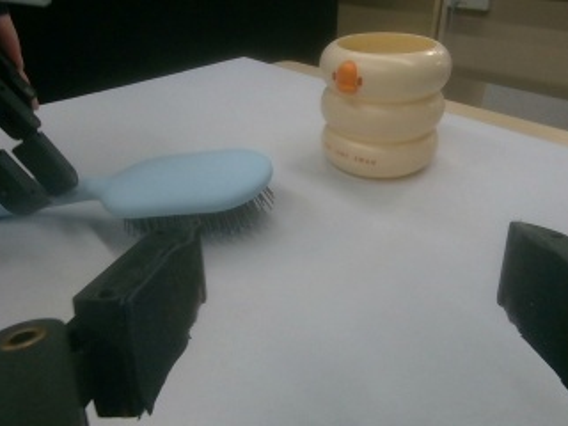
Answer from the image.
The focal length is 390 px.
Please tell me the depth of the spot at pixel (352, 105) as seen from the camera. 29.2 cm
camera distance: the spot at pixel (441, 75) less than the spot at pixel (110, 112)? yes
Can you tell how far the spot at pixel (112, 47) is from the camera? 72.5 cm
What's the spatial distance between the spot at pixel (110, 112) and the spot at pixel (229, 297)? 34.6 cm
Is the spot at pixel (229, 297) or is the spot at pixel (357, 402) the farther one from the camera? the spot at pixel (229, 297)
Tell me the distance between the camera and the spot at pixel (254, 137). 40.2 cm
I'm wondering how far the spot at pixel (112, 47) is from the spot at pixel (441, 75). 64.8 cm
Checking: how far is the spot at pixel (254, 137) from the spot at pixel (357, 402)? 29.0 cm
